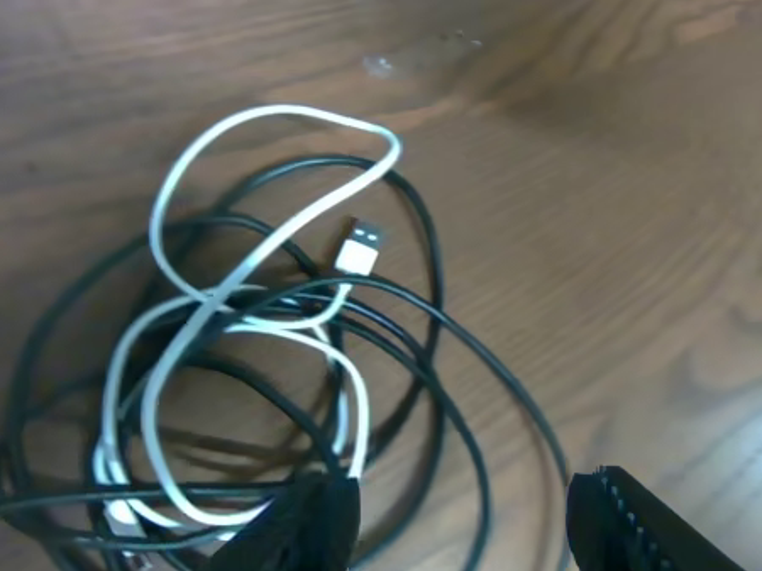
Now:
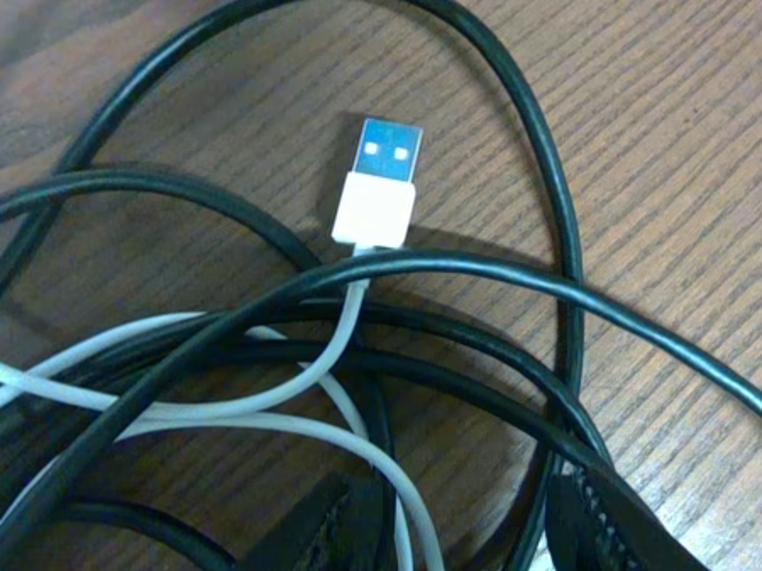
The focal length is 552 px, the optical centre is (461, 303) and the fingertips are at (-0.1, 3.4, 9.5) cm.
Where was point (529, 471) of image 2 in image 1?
[407, 392]
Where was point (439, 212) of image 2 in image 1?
[383, 269]
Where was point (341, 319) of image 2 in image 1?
[335, 299]
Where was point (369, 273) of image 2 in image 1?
[353, 281]
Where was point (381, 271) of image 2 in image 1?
[358, 282]
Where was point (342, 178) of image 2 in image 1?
[342, 242]
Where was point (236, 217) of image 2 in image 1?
[288, 250]
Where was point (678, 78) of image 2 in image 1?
[500, 239]
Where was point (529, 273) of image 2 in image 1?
[421, 303]
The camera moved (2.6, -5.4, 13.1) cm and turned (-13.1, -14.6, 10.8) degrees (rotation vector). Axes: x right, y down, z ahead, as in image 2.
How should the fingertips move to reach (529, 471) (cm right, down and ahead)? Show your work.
In image 1: (407, 392)
Lens distortion: small
Without the rotation = (407, 392) rotated by (13.1, 14.6, -10.8) degrees = (554, 260)
Shift in y = 260 − 471 = -211 px
Pixels from centre = 260 − 303 = -43 px
Depth = (focal length × move down − pixels from centre × move ahead) ÷ shift = (552 × (-5.4) − (-43) × 13.1) ÷ (-211) = (-2980.8 − (-563.3)) ÷ (-211) = -2417.5 ÷ (-211) = 11.5 cm
Right of the camera = (x − centre x) × depth ÷ focal length = (529 − 461) × 11.5 ÷ 552 = 1.4 cm
Down from the camera = (y − centre y) × depth ÷ focal length = (471 − 303) × 11.5 ÷ 552 = 3.5 cm
Offset = (right, down, depth) − fingertips = (1.4, 3.5, 11.5) − (-0.1, 3.4, 9.5) = (1.5, 0.1, 2.0) cm
Between the fingers? no
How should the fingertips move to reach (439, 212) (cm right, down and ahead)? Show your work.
In image 1: (383, 269)
Lens distortion: small
Without the rotation = (383, 269) rotated by (13.1, 14.6, -10.8) degrees = (506, 141)
Shift in y = 141 − 212 = -71 px
Pixels from centre = 141 − 303 = -162 px
Depth = (focal length × move down − pixels from centre × move ahead) ÷ shift = (552 × (-5.4) − (-162) × 13.1) ÷ (-71) = (-2980.8 − (-2122.2)) ÷ (-71) = -858.6 ÷ (-71) = 12.1 cm
Right of the camera = (x − centre x) × depth ÷ focal length = (439 − 461) × 12.1 ÷ 552 = -0.5 cm
Down from the camera = (y − centre y) × depth ÷ focal length = (212 − 303) × 12.1 ÷ 552 = -2.0 cm
Offset = (right, down, depth) − fingertips = (-0.5, -2.0, 12.1) − (-0.1, 3.4, 9.5) = (-0.4, -5.4, 2.6) cm
Between the fingers? no
